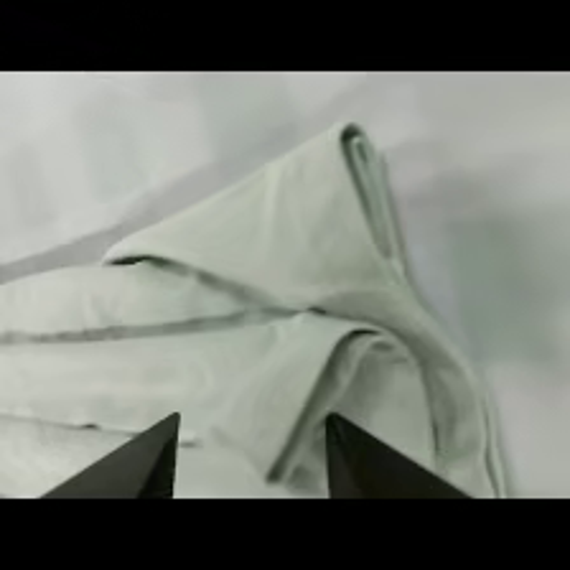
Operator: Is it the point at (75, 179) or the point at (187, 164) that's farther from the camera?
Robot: The point at (75, 179), I'd say.
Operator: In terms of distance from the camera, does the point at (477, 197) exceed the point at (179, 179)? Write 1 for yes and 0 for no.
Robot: 0
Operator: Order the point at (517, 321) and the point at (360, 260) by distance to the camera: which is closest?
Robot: The point at (517, 321) is closer to the camera.
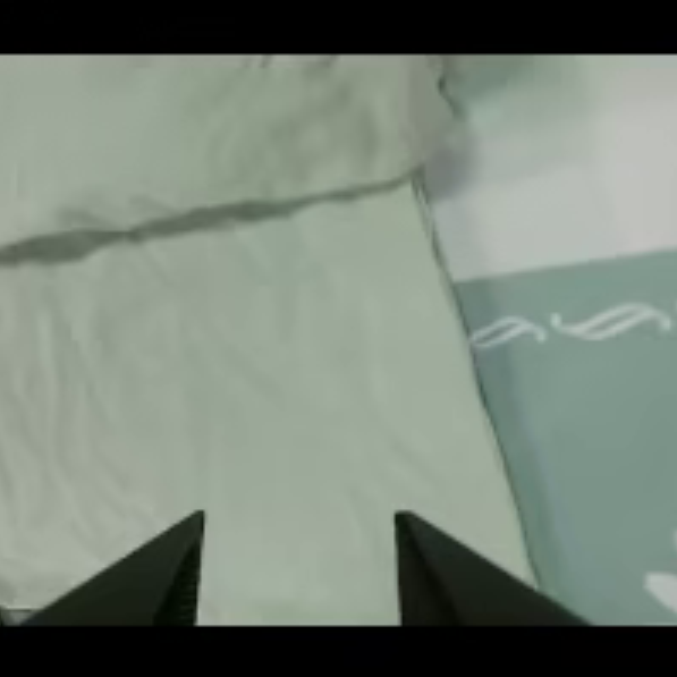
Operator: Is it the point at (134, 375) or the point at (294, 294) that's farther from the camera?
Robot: The point at (134, 375), I'd say.
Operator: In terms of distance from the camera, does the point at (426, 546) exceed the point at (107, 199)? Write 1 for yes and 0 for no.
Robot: 0
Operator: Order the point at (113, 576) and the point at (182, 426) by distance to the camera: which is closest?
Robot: The point at (113, 576) is closer to the camera.
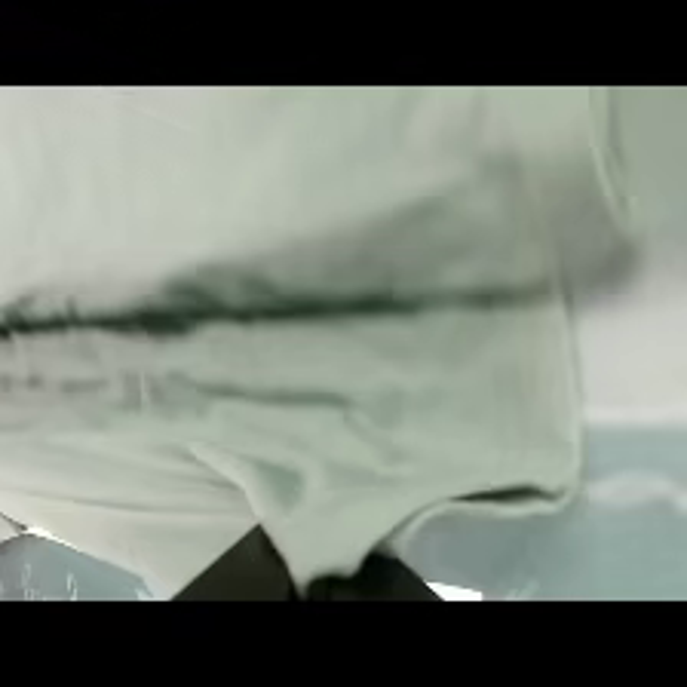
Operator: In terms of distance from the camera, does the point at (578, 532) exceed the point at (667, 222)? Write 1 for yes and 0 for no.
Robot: 1
